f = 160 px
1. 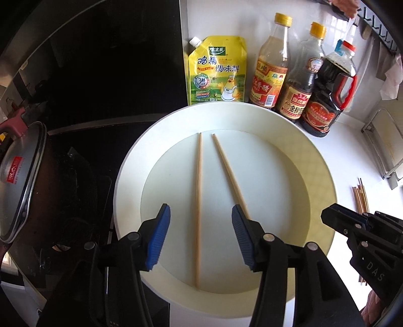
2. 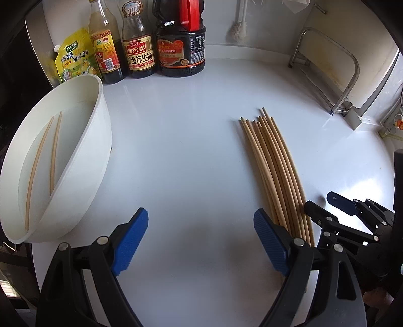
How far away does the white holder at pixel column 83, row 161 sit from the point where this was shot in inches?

4.5 inches

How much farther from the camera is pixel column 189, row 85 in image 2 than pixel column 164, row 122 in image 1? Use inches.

2.0 inches

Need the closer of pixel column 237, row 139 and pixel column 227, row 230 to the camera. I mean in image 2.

pixel column 227, row 230

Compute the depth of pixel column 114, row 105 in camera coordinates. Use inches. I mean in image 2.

9.5 inches

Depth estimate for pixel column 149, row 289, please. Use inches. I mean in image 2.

4.8 inches

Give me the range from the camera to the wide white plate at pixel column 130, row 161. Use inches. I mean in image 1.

7.3 inches

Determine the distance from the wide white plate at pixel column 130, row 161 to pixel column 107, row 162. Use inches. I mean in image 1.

5.1 inches

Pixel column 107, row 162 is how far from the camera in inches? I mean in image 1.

10.7 inches

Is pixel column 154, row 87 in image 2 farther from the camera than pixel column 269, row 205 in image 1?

yes

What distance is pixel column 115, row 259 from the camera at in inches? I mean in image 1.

2.4 inches

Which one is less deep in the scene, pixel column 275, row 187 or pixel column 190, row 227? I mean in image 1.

pixel column 190, row 227

